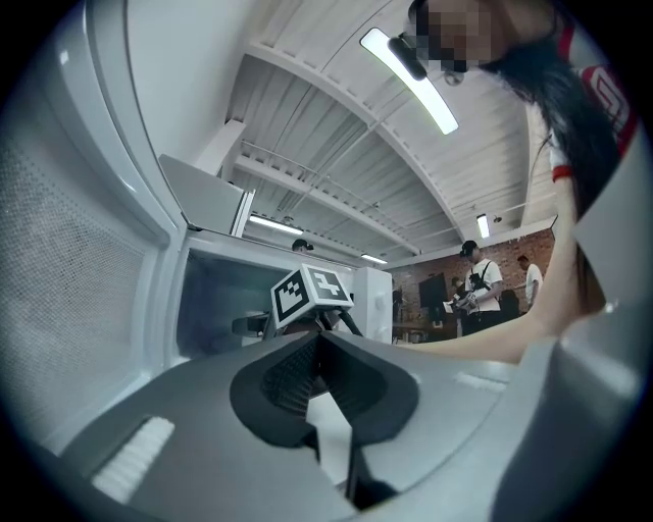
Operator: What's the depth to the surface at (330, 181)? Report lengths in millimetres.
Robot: Estimated at 2391 millimetres.
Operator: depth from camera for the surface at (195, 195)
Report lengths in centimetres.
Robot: 55.2 centimetres, roughly.
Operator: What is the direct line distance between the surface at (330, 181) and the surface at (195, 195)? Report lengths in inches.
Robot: About 86.4 inches.
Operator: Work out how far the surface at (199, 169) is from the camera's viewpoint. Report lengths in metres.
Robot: That's 0.567 metres.
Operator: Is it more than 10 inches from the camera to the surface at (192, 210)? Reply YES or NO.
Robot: YES.
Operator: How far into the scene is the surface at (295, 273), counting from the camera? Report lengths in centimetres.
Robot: It's 20.9 centimetres away.
